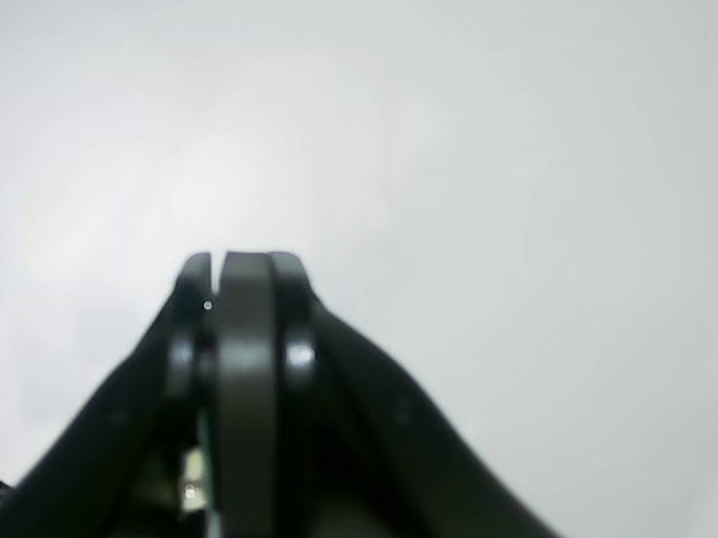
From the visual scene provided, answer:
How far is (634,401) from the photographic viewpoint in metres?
0.330

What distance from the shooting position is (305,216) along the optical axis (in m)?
0.303

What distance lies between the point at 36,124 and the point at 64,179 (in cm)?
2.4

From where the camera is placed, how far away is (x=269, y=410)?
0.090 m

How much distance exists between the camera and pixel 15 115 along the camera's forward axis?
27.7 centimetres

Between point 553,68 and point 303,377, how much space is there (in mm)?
285

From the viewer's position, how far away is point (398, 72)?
0.323 meters

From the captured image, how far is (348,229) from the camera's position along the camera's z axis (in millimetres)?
308

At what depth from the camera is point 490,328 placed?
0.318 m

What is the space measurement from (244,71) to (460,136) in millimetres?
96

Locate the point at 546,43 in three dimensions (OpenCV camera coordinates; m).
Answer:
(0.079, -0.097, 0.344)

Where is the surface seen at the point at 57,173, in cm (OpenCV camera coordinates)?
(-11.9, -3.8, 27.9)

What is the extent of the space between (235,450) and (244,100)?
0.234 m

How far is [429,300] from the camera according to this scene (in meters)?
0.313

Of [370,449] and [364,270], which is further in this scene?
[364,270]

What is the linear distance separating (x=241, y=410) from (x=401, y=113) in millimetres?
248

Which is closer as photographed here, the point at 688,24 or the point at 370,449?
the point at 370,449

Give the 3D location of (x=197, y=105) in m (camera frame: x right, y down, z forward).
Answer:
(-0.067, -0.066, 0.298)

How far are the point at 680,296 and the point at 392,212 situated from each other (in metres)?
0.134

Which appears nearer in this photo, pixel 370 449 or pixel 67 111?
pixel 370 449

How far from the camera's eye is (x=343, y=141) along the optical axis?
312 mm
